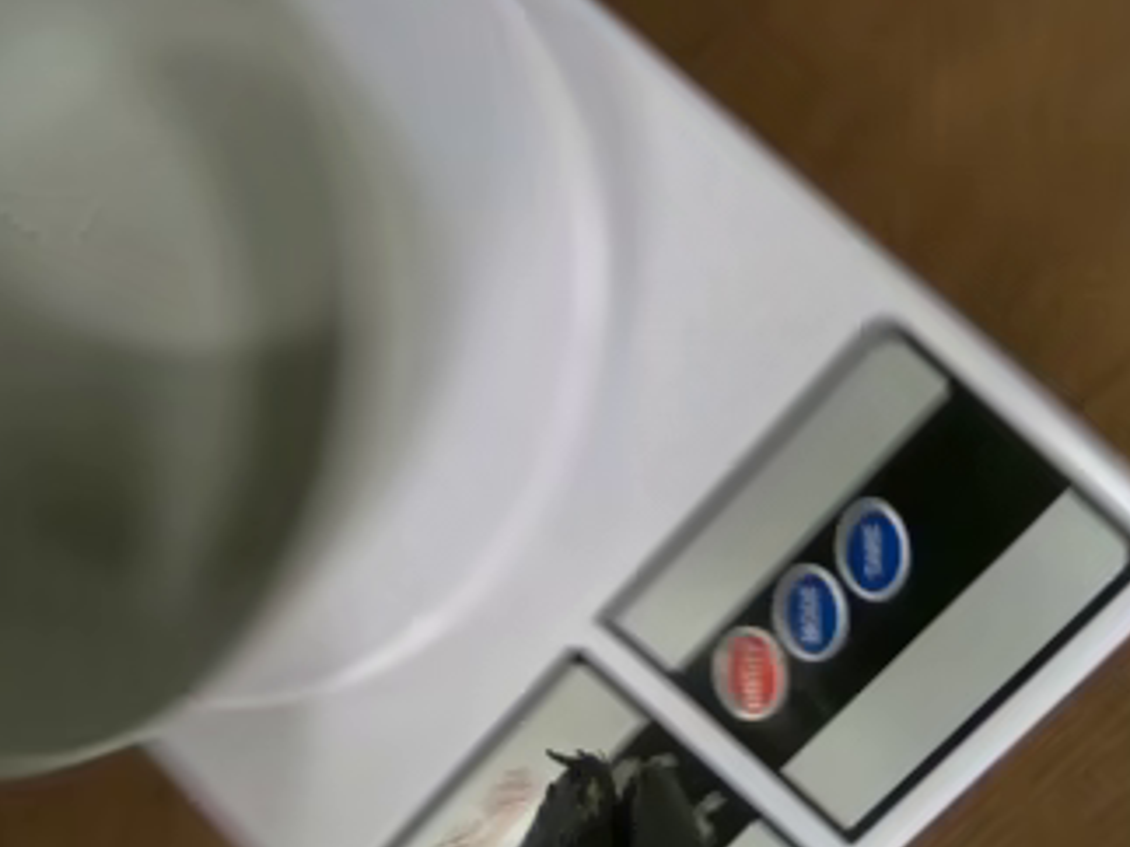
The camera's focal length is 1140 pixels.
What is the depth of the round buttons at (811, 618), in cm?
19.4
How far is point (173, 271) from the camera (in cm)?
18.0
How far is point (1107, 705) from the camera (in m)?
0.19
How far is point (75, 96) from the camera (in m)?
0.18
